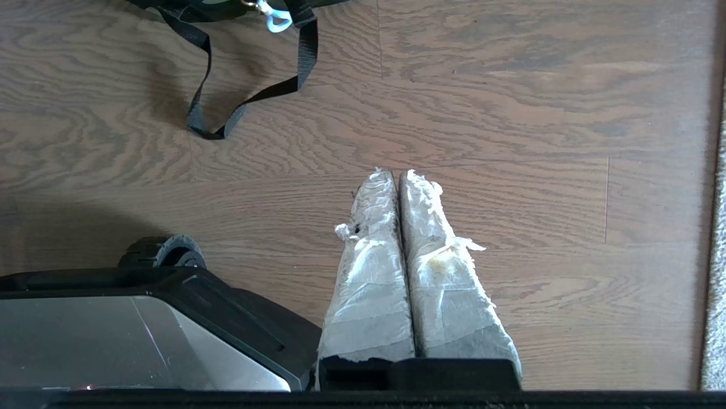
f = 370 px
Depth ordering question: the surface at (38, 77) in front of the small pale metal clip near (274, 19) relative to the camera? no
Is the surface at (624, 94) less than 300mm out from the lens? no
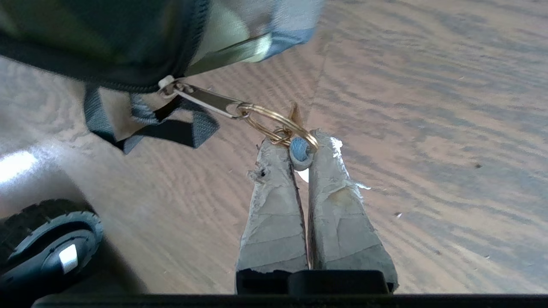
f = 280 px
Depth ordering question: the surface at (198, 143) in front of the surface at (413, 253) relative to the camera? no
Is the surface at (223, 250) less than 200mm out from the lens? no
